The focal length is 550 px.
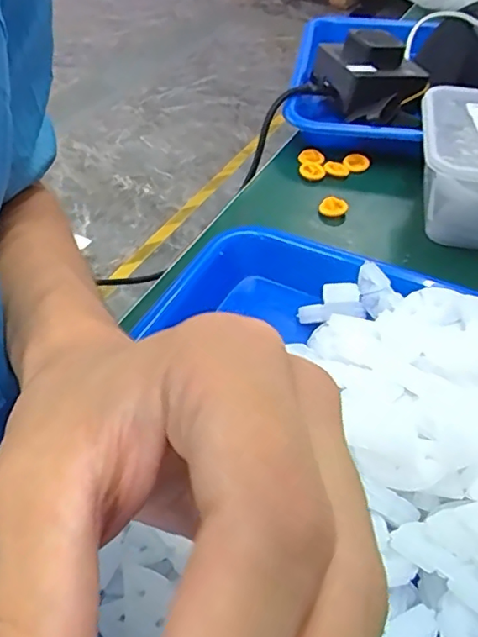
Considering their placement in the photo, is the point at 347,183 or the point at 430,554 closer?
the point at 430,554

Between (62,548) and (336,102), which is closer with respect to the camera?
(62,548)

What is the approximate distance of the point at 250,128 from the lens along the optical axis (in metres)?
1.826

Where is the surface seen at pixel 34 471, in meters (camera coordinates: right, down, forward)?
(-0.041, 0.031, 0.110)

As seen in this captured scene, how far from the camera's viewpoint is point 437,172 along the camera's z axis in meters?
0.325

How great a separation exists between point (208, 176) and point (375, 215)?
133.7 cm

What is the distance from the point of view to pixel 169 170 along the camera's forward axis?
163.6cm

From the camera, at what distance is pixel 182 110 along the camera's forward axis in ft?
6.230

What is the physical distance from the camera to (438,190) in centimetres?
34.6

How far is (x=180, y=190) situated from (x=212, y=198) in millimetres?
117

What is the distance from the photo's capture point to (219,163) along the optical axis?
1680 millimetres

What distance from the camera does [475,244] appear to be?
0.363 metres

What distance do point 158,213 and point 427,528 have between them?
1.415 metres

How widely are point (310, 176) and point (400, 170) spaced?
0.070m

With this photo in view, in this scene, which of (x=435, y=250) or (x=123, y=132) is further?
(x=123, y=132)

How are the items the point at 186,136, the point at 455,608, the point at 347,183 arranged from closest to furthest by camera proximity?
the point at 455,608
the point at 347,183
the point at 186,136

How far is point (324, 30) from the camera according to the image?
1.890 feet

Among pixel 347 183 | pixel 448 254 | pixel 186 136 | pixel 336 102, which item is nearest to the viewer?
pixel 448 254

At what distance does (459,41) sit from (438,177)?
0.993 ft

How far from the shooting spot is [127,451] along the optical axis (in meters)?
0.114

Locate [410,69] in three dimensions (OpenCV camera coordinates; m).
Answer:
(0.145, -0.211, 0.468)

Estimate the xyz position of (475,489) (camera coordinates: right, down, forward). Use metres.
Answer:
(0.085, 0.062, 0.198)

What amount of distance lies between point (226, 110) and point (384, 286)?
1.788 m
